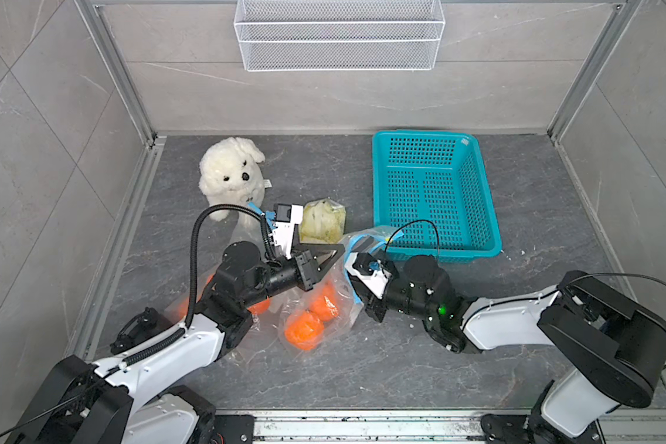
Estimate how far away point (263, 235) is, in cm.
67.3
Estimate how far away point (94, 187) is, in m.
0.998
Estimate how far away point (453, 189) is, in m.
1.099
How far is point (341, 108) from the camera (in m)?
1.210
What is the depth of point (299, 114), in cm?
121.9
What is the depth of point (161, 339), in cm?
54.0
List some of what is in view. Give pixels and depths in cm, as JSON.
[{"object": "aluminium rail", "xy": [282, 438], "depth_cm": 76.2}]
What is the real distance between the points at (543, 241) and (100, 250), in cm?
106.7
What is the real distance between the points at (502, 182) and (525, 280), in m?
0.278
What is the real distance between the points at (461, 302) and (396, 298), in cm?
11.1
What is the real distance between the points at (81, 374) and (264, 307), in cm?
44.3
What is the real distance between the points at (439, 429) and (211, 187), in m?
0.636
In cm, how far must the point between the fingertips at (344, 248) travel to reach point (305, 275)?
10.8
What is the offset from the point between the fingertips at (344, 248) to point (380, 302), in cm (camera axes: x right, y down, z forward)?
6.6, 9.9, 0.6
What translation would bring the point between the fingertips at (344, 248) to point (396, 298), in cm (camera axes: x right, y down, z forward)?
9.1, 8.7, -0.9
